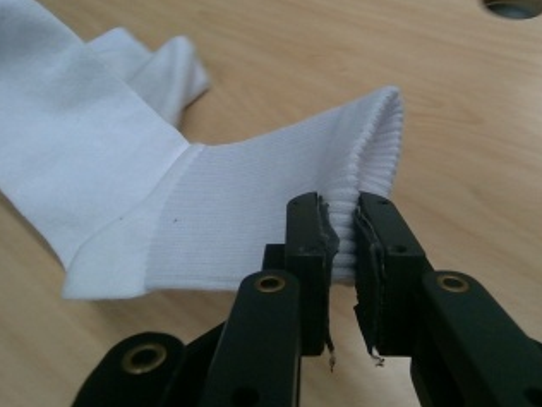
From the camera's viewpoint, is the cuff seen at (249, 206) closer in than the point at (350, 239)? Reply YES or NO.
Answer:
NO
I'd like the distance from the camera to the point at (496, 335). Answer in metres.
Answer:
0.054
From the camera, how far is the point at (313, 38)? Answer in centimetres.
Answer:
28.9
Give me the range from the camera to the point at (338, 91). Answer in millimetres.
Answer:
255
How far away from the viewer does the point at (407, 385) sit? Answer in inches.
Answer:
6.2
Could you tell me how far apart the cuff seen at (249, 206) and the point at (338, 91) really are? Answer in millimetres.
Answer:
146
